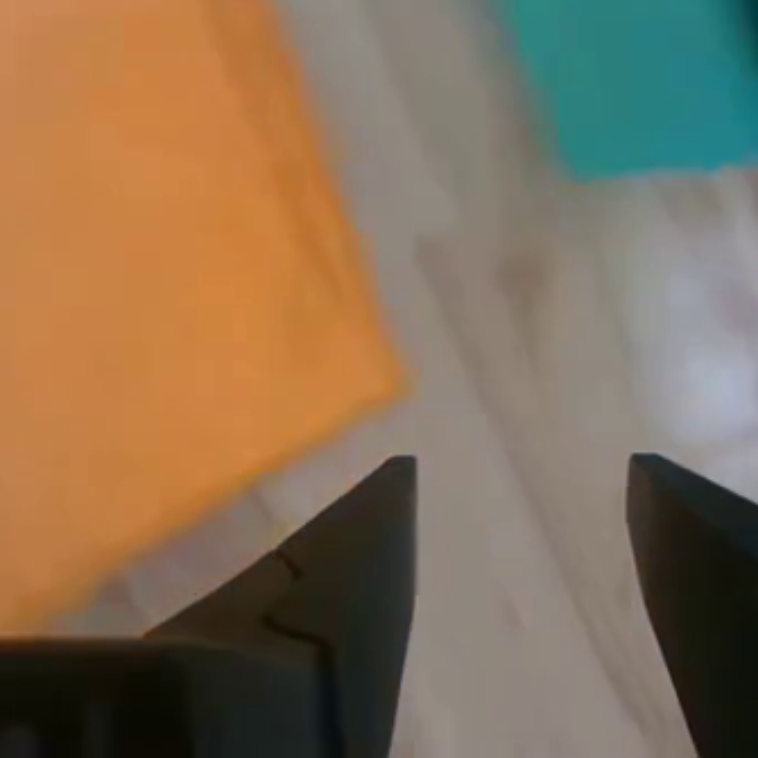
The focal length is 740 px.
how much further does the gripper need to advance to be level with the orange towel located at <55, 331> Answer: approximately 4.9 centimetres
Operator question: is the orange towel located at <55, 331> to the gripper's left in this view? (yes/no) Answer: yes
